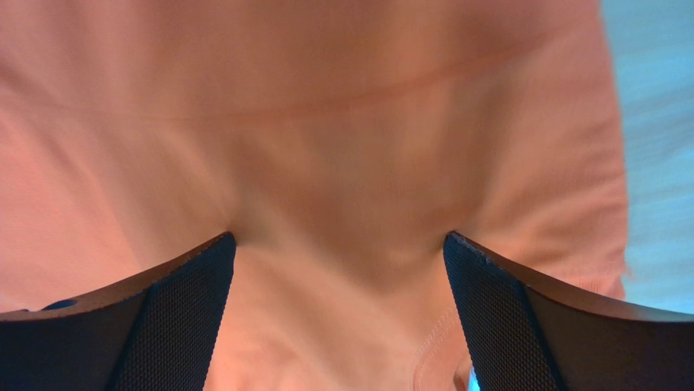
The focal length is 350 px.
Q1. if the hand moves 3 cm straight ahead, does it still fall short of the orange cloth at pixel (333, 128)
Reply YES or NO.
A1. NO

